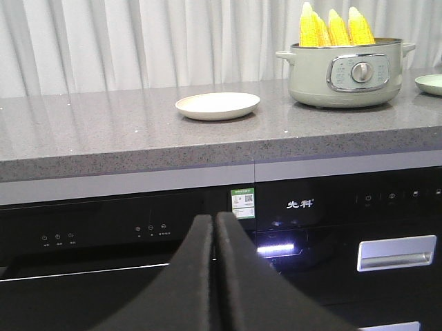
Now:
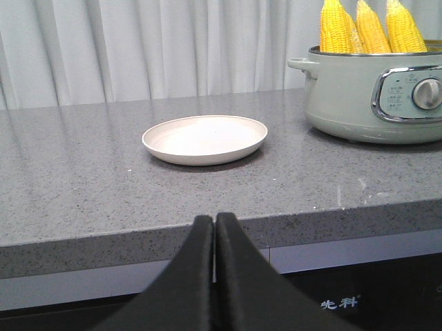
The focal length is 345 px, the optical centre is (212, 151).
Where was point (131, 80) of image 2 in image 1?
[162, 71]
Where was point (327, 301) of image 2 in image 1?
[292, 202]
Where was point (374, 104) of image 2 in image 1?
[328, 80]
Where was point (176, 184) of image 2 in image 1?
[198, 129]
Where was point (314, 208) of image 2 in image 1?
[280, 137]
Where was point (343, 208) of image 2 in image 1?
[297, 137]
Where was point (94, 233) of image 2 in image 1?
[153, 147]
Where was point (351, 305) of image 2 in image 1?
[308, 205]
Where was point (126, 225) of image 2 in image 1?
[170, 145]
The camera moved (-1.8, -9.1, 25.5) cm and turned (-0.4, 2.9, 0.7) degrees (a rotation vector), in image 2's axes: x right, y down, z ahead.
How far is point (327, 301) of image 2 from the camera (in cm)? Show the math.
In image 1: (292, 202)
Lens distortion: small
With the camera's turn undone = (292, 202) rotated by (0.4, -2.9, -0.7) degrees = (274, 198)
Disparity in y = 198 - 301 = -103 px
Pixels from centre = 198 - 151 = 47 px
Depth = (focal length * move down - pixels from centre * move ahead) / disparity = (345 * (-9.1) - 47 * 25.5) / (-103) = (-3139.5 - 1198.5) / (-103) = -4338 / (-103) = 42.1 cm
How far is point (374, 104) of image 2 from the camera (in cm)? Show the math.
In image 1: (328, 80)
Lens distortion: small
With the camera's turn undone = (328, 80) rotated by (0.4, -2.9, -0.7) degrees = (308, 77)
Disparity in x = 308 - 374 = -66 px
Pixels from centre = 308 - 212 = 96 px
Depth = (focal length * move right - pixels from centre * move ahead) / disparity = (345 * (-1.8) - 96 * 25.5) / (-66) = (-621 - 2448) / (-66) = -3069 / (-66) = 46.5 cm
